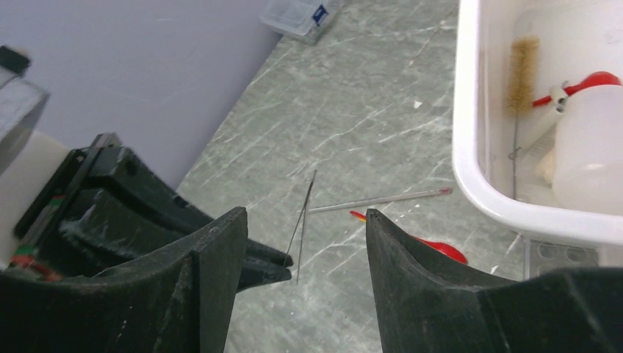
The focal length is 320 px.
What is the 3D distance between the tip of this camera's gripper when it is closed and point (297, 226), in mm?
304

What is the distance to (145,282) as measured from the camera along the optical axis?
6.4cm

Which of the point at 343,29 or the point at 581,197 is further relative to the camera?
the point at 343,29

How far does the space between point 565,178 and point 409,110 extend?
0.693ft

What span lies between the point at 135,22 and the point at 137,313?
54.2cm

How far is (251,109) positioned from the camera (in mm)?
583

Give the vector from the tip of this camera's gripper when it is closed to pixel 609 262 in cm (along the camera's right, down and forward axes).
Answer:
(16.5, 2.9, 2.3)

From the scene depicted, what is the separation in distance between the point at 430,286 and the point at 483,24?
0.723ft

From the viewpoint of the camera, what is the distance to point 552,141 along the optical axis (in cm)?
32.2

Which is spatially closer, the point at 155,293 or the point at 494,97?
the point at 155,293

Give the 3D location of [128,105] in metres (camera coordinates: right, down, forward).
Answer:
(-0.310, -0.114, 0.521)

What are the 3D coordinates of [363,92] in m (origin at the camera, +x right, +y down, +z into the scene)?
(0.067, -0.121, 0.467)

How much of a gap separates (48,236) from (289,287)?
1.095 feet

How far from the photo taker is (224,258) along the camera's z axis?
0.11m

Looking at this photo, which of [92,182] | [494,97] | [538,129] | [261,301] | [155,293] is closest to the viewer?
[155,293]

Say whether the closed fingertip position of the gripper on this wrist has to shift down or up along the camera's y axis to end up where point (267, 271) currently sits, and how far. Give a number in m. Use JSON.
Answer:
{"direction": "down", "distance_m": 0.040}

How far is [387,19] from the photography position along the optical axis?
0.49 m

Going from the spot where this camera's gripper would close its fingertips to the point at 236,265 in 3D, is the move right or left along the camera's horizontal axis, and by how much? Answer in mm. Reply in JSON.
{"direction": "left", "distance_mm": 27}

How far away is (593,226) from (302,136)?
1.290ft

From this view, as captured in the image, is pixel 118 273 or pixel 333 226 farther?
pixel 333 226

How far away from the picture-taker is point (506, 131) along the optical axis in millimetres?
336

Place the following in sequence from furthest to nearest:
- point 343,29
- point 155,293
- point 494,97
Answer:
point 343,29 > point 494,97 > point 155,293

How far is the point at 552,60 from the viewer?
1.132 feet

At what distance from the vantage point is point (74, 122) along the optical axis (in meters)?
0.48

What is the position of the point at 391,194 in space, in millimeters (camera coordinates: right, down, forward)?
(91, 24, 394)

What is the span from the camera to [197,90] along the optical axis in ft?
1.92

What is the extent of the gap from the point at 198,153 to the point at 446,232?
496 mm
